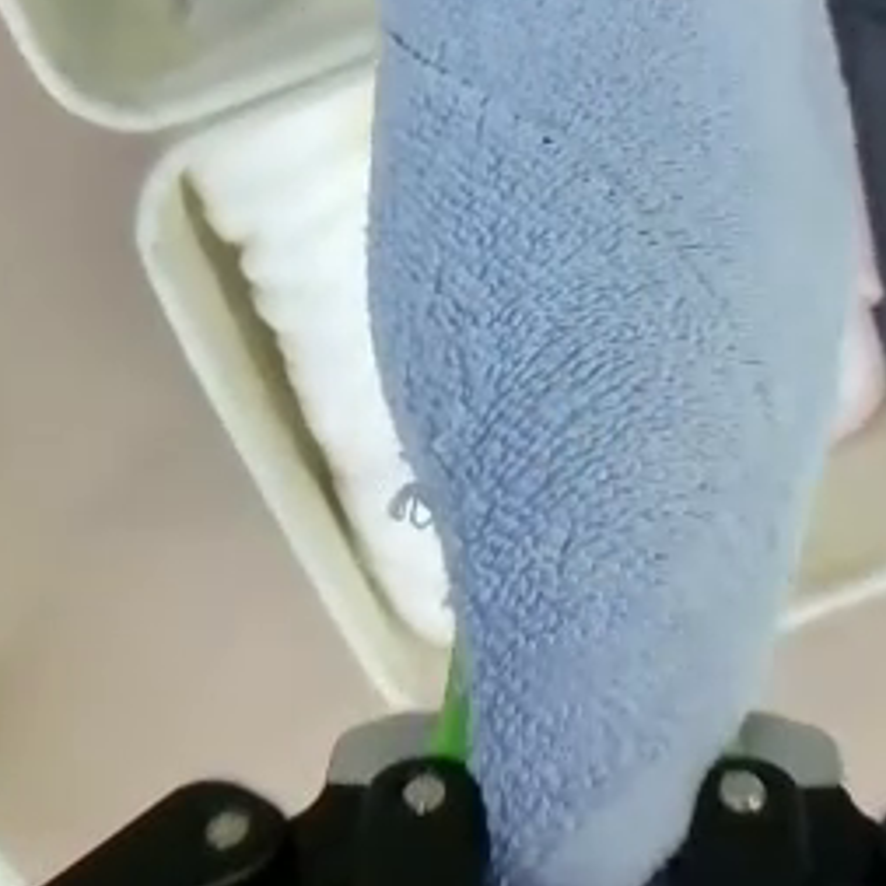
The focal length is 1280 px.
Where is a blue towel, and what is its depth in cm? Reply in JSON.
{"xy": [611, 239], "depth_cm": 12.6}
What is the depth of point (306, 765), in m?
0.599
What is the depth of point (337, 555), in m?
0.391
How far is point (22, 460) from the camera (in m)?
0.511
